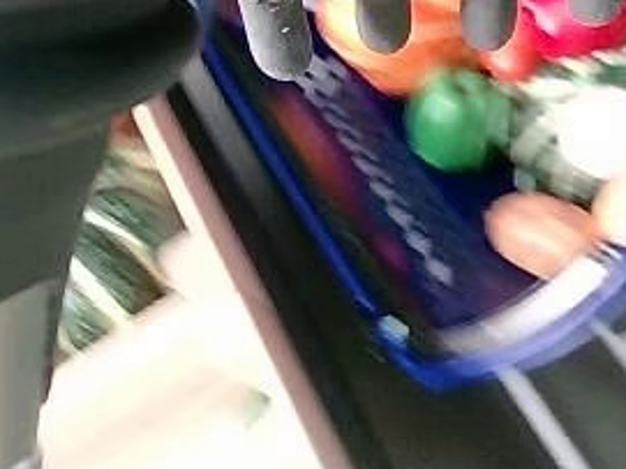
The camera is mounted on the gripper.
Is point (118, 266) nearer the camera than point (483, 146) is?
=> yes
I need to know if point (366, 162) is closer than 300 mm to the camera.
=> no
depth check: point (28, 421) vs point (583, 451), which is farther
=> point (583, 451)
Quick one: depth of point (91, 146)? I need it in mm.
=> 69
